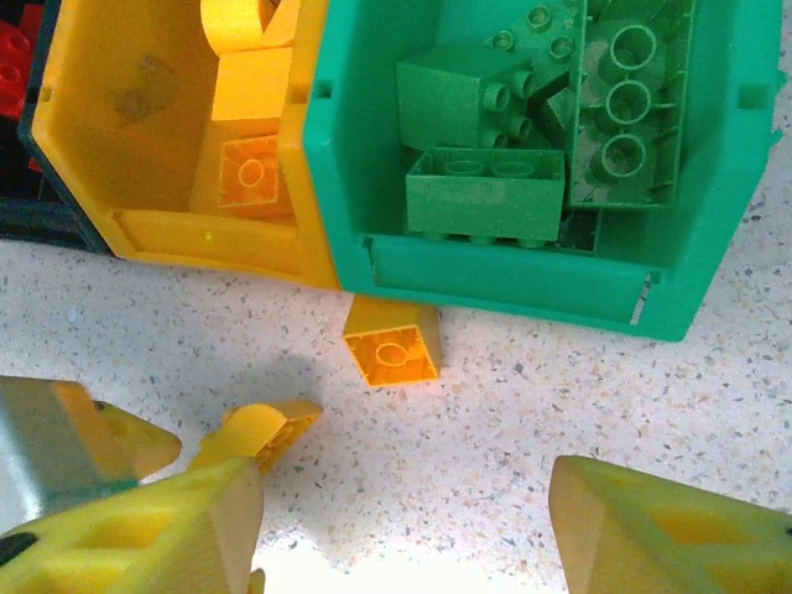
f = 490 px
[request] Looking at a transparency of this image from its reverse side, is the green plastic bin located at (x=520, y=279) to the right or left?
[reply] Left
[request] If the robot shifts sideways to the camera's right, does it go away from or toward the green plastic bin located at (x=520, y=279)?
[reply] Toward
